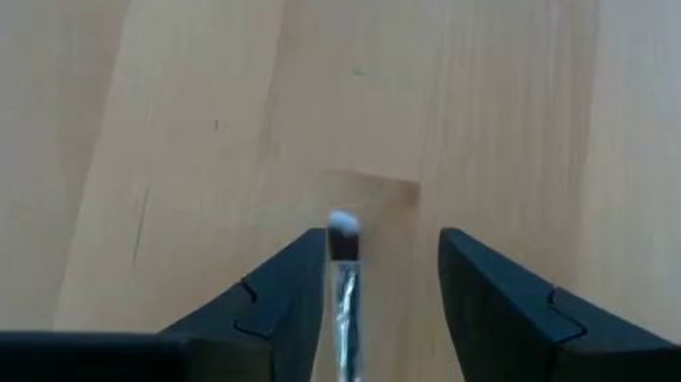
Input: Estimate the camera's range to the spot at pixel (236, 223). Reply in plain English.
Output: Looks like 0.14 metres.
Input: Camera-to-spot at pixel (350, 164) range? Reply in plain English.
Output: The spot at pixel (350, 164) sits about 0.14 metres away.
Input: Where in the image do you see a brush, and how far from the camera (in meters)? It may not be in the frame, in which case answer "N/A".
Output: (344, 307), 0.13 metres
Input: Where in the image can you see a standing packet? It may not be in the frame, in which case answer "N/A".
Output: N/A
